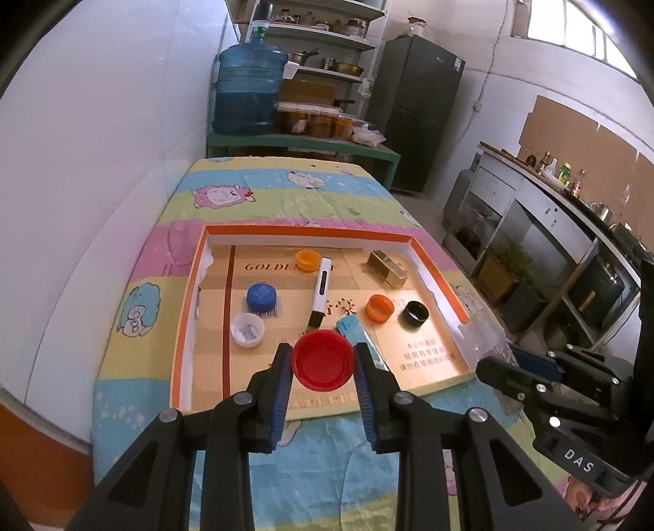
Question: the black cap located at [414, 313] further from lens than the white cap located at [247, 329]
[A] No
[B] Yes
Answer: B

Question: Estimate depth: the blue cap located at [262, 295].
[A] 7.4 cm
[B] 4.1 cm
[C] 13.3 cm
[D] 23.8 cm
Answer: D

Question: The gold box located at [386, 268] closer than 50 cm to the lens?
[A] No
[B] Yes
Answer: B

Question: Camera-to-cartoon-print quilt located at [229, 196] range?
[A] 19.4 cm
[B] 4.2 cm
[C] 41.9 cm
[D] 9.0 cm
Answer: C

Question: What is the depth value of the tray located at [186, 311]?
[A] 11.2 cm
[B] 19.8 cm
[C] 61.9 cm
[D] 35.0 cm
Answer: B

Question: Can you tell if the red cap located at [322, 359] is more than 5 cm away from the camera?
[A] No
[B] Yes
Answer: B

